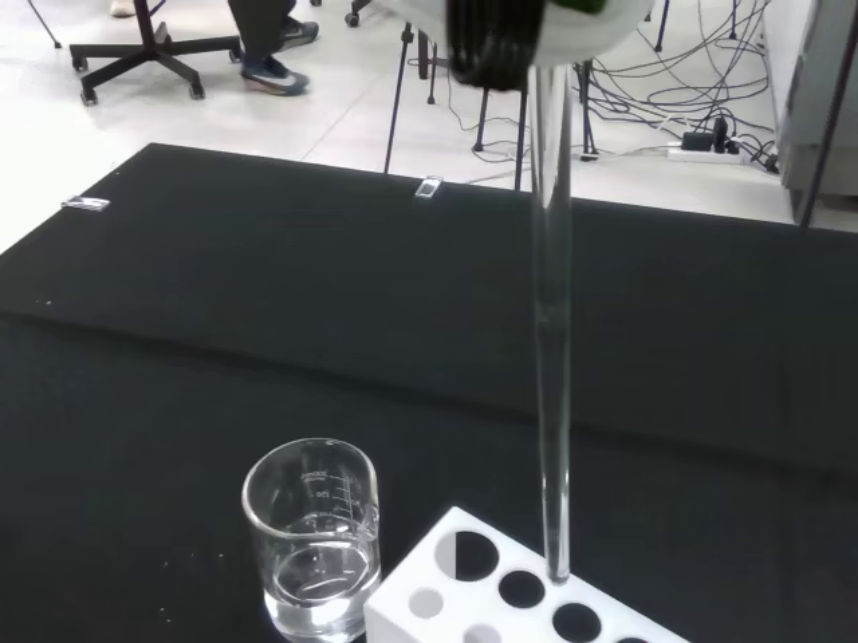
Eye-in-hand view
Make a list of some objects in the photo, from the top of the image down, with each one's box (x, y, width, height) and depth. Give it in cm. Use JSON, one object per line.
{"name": "black office chair", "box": [70, 0, 171, 106], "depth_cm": 320.3}
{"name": "white power strip", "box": [666, 149, 77, 16], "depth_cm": 267.1}
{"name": "metal clip", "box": [416, 177, 28, 23], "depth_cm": 88.2}
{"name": "metal clip", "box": [62, 196, 48, 16], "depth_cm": 85.1}
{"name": "glass beaker", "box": [243, 438, 138, 205], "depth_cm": 46.6}
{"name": "white test tube rack", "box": [365, 508, 323, 135], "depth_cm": 37.4}

